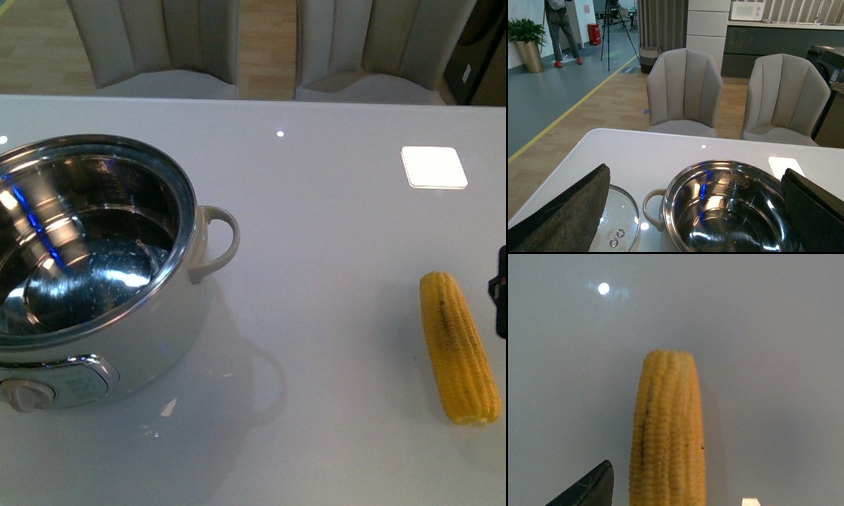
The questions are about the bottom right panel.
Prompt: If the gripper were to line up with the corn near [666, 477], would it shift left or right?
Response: left

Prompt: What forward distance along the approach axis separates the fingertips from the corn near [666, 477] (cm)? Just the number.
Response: 5.0

